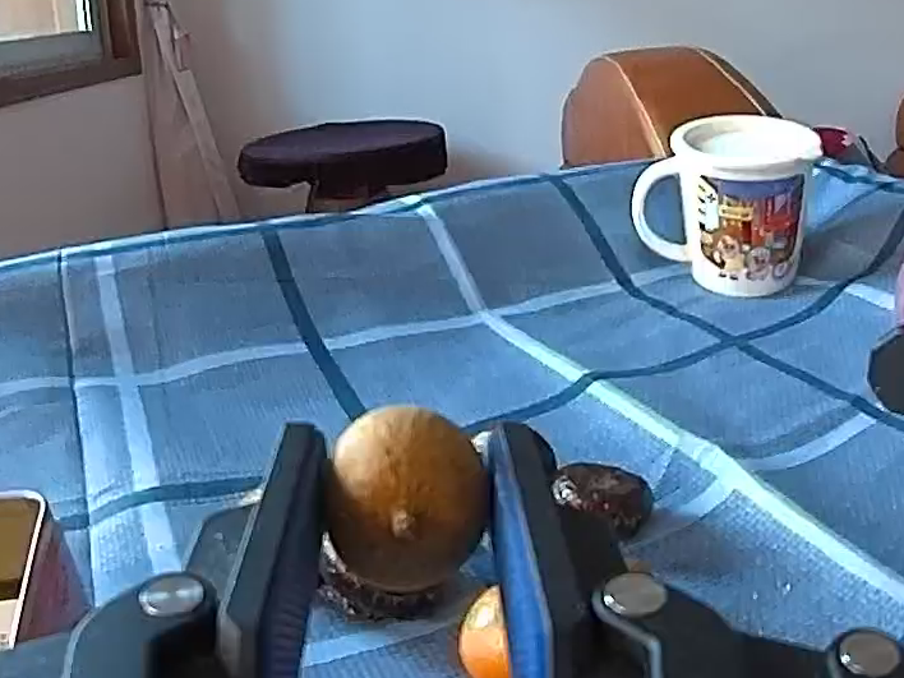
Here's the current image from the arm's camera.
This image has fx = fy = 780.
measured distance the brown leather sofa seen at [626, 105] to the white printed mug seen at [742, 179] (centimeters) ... 110.1
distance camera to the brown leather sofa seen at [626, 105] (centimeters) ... 147.7
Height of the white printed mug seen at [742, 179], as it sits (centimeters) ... 8.9
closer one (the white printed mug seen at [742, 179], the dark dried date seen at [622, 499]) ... dark dried date
